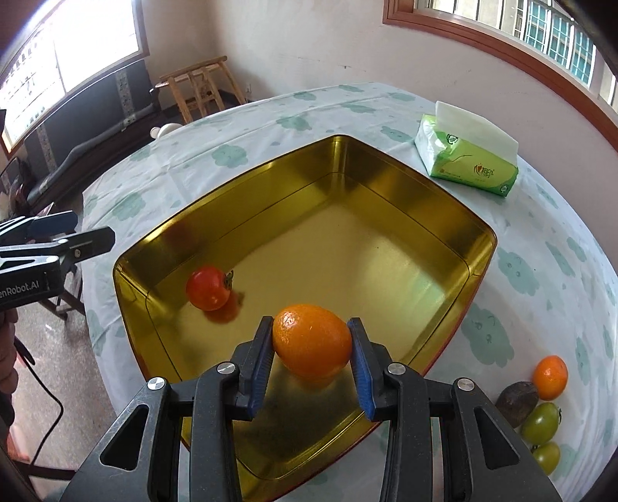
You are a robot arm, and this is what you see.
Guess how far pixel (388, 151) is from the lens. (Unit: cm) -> 28.0
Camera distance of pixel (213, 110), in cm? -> 110.8
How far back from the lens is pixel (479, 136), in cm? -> 20.2
